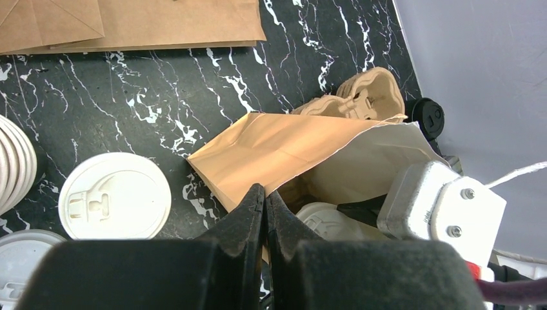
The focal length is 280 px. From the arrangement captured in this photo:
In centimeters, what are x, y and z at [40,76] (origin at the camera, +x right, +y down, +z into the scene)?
(-25.5, -9.0, 30.7)

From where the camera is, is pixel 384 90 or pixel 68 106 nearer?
pixel 68 106

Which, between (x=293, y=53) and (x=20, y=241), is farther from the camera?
(x=293, y=53)

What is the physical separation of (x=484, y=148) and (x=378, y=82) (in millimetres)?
340

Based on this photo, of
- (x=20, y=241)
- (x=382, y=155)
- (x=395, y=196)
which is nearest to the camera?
(x=395, y=196)

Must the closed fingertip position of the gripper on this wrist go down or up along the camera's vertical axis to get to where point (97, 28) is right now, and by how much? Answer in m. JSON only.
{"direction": "up", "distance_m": 0.150}

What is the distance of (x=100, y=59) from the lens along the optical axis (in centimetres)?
33.4

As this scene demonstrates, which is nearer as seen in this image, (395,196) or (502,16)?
(395,196)

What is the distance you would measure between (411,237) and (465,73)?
0.590 meters

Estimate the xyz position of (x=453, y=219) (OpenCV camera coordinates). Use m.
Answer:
(0.084, 0.028, 0.126)

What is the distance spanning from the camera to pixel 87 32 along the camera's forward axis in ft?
0.916

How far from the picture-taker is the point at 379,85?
46.1cm

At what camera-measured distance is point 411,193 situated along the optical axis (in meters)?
0.134

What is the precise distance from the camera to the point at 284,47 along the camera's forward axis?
451 mm

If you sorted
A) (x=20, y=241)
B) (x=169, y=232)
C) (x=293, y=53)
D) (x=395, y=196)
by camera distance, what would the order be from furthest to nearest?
(x=293, y=53) → (x=169, y=232) → (x=20, y=241) → (x=395, y=196)

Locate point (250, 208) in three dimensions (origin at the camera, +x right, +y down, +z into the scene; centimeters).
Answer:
(-0.7, 2.0, 10.7)

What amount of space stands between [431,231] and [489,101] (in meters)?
0.583

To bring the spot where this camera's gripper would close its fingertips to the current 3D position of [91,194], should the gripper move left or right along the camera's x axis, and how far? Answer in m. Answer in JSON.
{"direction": "left", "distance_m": 0.144}

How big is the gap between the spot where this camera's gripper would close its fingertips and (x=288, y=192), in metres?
0.240

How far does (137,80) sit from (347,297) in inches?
15.12

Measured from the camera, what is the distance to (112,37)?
0.307m

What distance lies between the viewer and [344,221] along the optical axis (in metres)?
0.299

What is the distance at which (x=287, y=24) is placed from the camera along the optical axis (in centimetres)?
45.3

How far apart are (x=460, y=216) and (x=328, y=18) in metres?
0.456

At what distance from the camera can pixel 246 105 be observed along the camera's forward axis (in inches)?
16.54

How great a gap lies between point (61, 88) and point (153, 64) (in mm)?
108

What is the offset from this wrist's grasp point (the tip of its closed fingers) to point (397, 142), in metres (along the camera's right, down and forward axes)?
(0.102, -0.029, 0.065)
